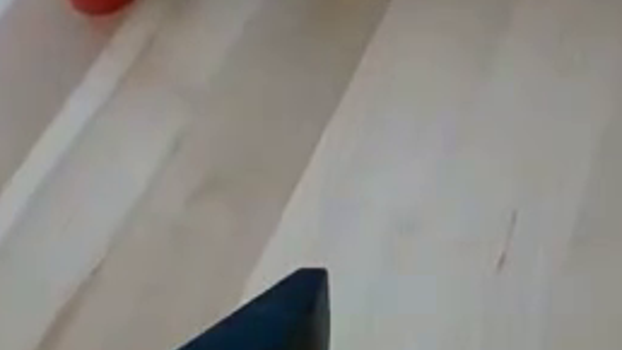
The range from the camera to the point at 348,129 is 28 cm.
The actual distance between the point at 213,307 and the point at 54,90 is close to 11 cm.
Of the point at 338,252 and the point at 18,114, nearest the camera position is the point at 338,252.
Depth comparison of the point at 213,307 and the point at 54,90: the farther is the point at 54,90.
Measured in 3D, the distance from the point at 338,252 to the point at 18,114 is 13 cm.
